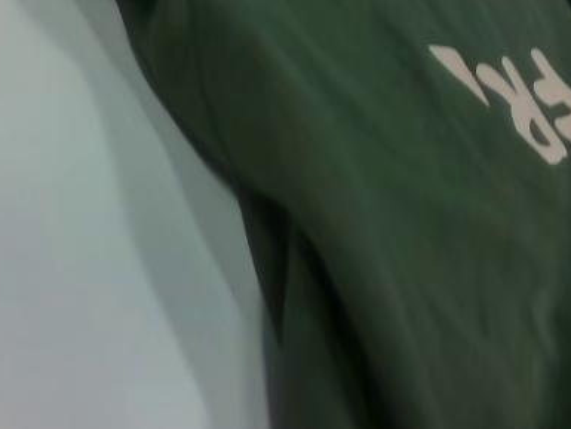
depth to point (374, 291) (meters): 0.223
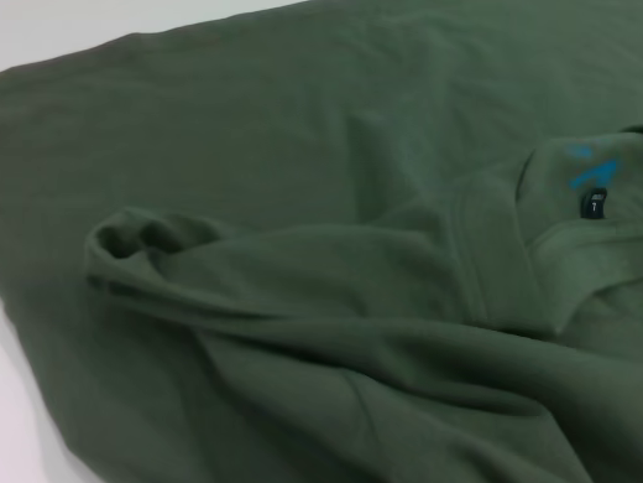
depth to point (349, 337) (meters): 0.279
